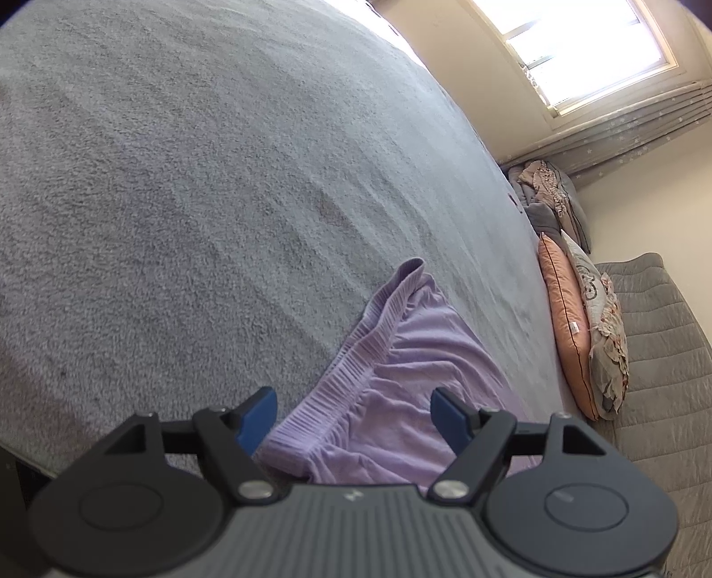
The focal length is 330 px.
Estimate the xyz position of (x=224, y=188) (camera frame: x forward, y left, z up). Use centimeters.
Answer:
(20.1, 8.6, 6.7)

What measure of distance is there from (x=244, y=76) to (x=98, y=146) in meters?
0.18

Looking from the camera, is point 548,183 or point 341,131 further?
point 548,183

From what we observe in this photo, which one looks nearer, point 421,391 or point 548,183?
point 421,391

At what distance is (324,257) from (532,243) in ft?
4.00

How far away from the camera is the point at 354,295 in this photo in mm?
260

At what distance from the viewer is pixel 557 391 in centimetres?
70.4

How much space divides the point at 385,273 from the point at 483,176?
78.0cm

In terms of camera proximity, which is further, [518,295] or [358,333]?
[518,295]

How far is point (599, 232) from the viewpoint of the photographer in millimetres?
1816

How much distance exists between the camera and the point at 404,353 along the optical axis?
10.71 inches

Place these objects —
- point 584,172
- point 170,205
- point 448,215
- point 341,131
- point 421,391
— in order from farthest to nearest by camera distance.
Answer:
point 584,172 > point 448,215 > point 341,131 > point 421,391 > point 170,205

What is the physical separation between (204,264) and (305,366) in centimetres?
8.7

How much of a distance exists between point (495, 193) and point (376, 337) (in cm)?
87.9

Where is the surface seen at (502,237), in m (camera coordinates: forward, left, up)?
(0.760, -0.359, 0.132)

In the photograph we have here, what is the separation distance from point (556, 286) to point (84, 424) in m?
1.22

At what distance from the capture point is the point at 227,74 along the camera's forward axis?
0.24 m

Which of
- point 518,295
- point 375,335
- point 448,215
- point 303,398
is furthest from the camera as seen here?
point 518,295

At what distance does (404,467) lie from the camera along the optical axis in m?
0.22

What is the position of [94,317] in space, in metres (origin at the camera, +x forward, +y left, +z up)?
(0.116, 0.118, -0.011)

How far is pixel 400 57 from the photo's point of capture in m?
0.89

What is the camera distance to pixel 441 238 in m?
0.44

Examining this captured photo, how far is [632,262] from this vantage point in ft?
4.40
